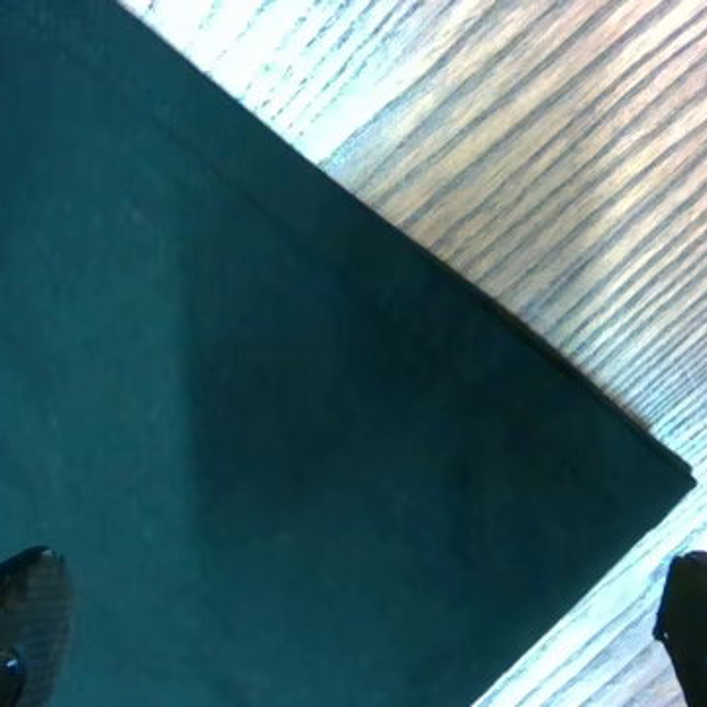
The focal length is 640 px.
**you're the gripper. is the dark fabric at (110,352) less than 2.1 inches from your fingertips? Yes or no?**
no

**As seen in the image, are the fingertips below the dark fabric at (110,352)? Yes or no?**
yes

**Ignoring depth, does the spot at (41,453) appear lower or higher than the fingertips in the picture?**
higher

